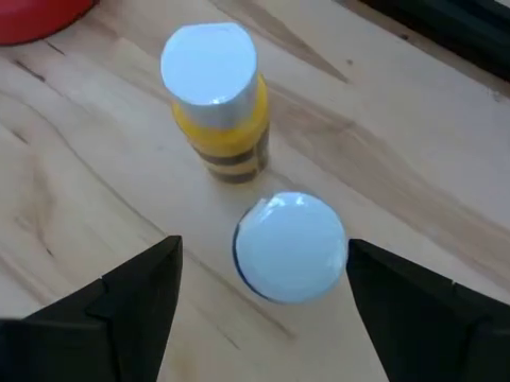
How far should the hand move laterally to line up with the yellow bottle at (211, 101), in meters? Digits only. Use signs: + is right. -0.017
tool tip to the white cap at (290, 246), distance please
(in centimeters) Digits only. 2.6
